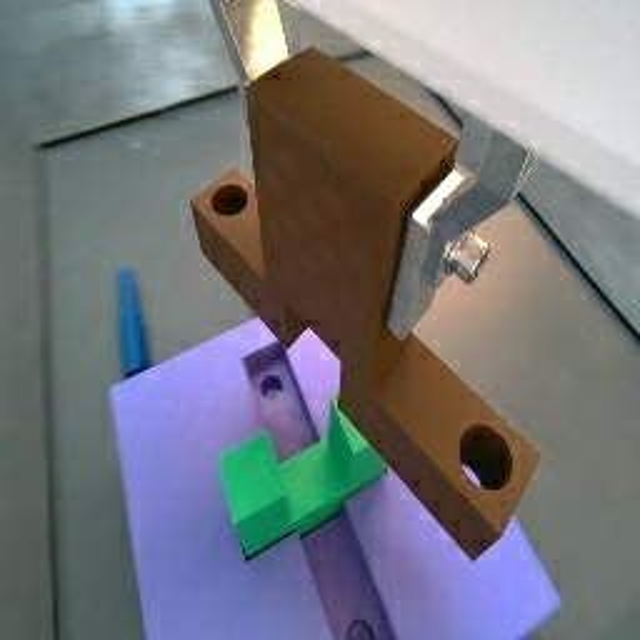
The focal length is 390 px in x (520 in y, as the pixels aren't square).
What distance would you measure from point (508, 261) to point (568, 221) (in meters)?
0.08

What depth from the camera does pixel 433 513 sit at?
16.3 centimetres

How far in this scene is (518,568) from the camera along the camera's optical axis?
0.794 ft

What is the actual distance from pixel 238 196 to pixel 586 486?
0.32m

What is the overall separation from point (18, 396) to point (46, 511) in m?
0.08

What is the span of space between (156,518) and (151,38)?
0.50m

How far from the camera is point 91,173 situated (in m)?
0.49

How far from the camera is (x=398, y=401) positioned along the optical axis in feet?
0.52

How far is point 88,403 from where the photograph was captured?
0.35m

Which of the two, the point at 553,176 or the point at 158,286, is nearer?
the point at 158,286

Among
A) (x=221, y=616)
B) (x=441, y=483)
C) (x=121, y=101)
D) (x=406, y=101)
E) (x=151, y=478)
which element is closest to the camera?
(x=441, y=483)

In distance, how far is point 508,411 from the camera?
350mm

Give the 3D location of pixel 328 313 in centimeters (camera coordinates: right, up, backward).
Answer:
(0.6, 0.3, -15.4)

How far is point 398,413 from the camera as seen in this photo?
155 mm

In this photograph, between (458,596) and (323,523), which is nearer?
(458,596)

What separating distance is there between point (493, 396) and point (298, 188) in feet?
0.97

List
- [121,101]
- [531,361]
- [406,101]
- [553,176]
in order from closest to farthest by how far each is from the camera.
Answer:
[531,361] < [553,176] < [121,101] < [406,101]

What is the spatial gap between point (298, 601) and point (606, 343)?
0.35 meters

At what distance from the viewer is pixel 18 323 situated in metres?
0.36

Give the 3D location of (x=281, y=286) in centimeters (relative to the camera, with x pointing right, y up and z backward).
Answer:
(-1.4, 1.2, -17.4)

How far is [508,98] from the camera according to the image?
0.06m

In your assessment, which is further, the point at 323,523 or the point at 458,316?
the point at 458,316

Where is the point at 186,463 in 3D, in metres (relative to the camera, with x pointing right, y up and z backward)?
(-0.088, -0.073, -0.271)
